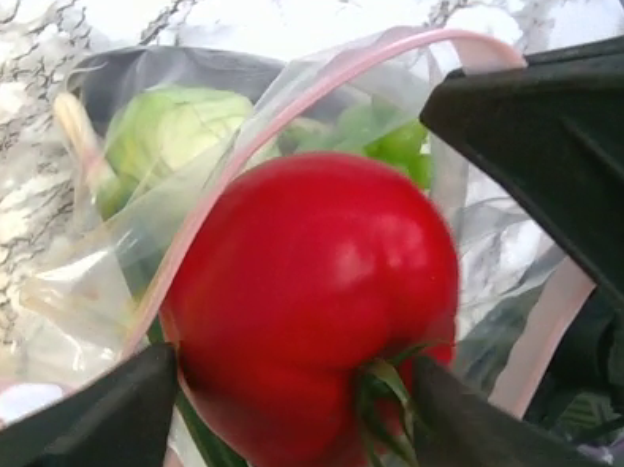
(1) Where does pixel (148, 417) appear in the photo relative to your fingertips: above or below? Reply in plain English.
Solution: In the photo, pixel (148, 417) is below the fingertips.
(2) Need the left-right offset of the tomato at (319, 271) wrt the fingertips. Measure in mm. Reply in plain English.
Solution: Roughly 7 mm to the right.
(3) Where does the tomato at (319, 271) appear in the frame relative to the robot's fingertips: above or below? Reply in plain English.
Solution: In the frame, the tomato at (319, 271) is above the robot's fingertips.
